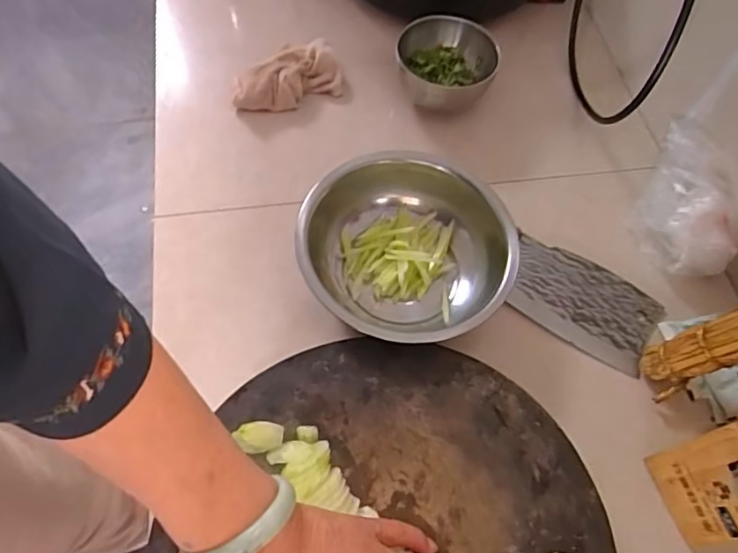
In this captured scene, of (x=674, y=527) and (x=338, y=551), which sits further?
(x=674, y=527)

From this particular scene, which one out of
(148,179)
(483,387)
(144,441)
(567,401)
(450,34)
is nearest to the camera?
(144,441)

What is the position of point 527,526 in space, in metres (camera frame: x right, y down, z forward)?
(0.118, 0.187, 0.421)

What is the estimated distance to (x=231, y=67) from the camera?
672mm

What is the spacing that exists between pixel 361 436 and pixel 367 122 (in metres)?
0.379

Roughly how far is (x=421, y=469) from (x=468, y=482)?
0.121ft

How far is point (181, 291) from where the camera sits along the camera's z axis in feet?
1.765

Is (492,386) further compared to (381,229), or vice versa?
(381,229)

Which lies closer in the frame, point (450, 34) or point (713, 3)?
point (713, 3)

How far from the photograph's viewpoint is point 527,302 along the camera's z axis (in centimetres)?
55.0

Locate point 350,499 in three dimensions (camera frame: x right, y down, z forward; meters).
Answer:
(-0.013, 0.164, 0.412)

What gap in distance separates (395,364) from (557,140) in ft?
1.150

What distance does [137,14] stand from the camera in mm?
1722

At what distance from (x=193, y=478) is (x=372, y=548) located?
0.128 metres

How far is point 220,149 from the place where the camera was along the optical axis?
628 mm

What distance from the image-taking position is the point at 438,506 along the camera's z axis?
0.426m

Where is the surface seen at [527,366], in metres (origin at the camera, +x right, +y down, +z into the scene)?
(0.149, 0.085, 0.529)

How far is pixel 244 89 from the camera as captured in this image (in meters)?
0.638

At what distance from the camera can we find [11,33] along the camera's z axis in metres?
1.586

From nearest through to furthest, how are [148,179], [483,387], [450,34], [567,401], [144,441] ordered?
[144,441] → [483,387] → [567,401] → [450,34] → [148,179]

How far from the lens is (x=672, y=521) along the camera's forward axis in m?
0.476

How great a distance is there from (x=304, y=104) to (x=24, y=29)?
4.583 feet
